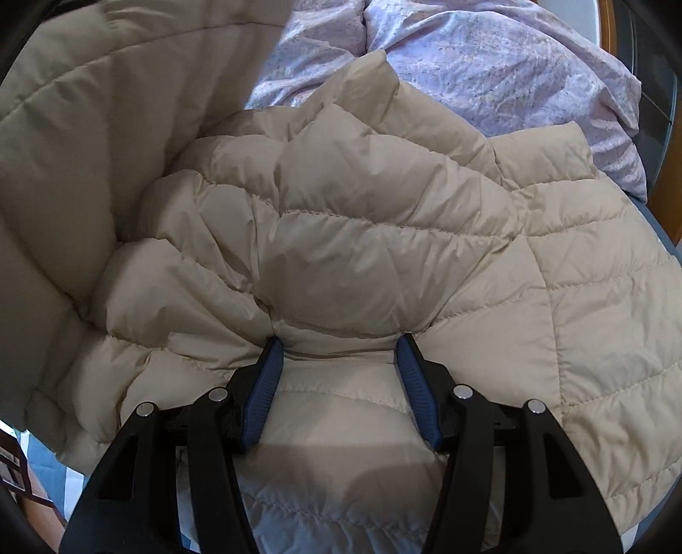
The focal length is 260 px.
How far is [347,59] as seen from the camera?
300mm

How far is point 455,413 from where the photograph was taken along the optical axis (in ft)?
0.22

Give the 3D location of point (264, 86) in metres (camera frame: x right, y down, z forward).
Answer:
(-0.114, -0.286, 0.308)

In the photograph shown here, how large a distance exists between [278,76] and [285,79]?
0.01 meters

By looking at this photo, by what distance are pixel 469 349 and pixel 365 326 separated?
0.153 feet

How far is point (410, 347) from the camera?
0.335ft

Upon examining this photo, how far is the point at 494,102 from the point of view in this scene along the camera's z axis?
25.3cm

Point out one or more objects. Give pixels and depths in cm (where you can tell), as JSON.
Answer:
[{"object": "crumpled lilac duvet", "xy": [490, 73]}, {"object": "cream quilted puffer jacket", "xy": [384, 239], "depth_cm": 10.3}]

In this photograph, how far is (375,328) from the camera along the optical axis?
11.2 centimetres

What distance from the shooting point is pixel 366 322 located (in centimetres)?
11.0

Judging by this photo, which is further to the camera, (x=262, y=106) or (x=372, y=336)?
(x=262, y=106)

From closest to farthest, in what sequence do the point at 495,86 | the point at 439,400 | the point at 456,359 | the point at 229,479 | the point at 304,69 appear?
the point at 229,479 → the point at 439,400 → the point at 456,359 → the point at 495,86 → the point at 304,69

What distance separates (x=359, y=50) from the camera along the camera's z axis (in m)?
0.30

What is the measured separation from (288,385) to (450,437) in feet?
0.22

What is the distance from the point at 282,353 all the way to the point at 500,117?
1.268 feet

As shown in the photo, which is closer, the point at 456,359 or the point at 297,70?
the point at 456,359

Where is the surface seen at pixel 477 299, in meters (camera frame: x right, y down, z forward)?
(0.064, 0.011, 0.110)

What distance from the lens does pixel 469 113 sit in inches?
10.93
